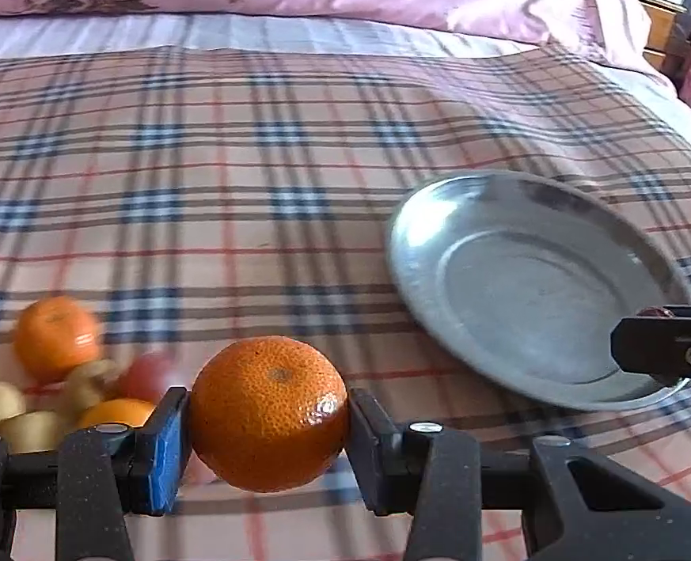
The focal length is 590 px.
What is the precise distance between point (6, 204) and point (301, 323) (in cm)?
22.7

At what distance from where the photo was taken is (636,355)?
166 millimetres

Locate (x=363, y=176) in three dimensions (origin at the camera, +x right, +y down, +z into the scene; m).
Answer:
(0.014, -0.077, 0.435)

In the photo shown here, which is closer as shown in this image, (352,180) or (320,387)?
(320,387)

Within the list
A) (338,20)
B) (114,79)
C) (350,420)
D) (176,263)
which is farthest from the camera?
(338,20)

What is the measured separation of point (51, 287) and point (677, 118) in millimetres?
913

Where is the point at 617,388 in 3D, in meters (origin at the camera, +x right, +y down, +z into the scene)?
(0.155, 0.061, 0.305)

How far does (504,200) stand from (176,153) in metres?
0.246

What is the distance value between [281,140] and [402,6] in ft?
1.617

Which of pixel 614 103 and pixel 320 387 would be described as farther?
pixel 614 103

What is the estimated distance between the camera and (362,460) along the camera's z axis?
116mm

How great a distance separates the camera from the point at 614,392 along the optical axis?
0.989 feet

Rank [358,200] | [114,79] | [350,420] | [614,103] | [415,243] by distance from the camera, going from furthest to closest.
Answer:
1. [614,103]
2. [114,79]
3. [358,200]
4. [415,243]
5. [350,420]

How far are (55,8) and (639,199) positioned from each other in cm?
75.2

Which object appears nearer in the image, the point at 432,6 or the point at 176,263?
the point at 176,263

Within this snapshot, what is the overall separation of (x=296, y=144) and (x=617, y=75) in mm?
750

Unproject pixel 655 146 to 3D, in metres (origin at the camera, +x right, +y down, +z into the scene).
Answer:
(0.302, -0.123, 0.500)

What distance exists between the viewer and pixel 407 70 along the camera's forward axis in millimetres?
610

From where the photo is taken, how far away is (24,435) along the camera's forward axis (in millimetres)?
208

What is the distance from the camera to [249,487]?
0.130 metres

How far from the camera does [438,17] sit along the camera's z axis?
84.3cm

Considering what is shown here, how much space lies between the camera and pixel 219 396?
5.16 inches

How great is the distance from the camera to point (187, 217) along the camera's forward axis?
1.196 feet
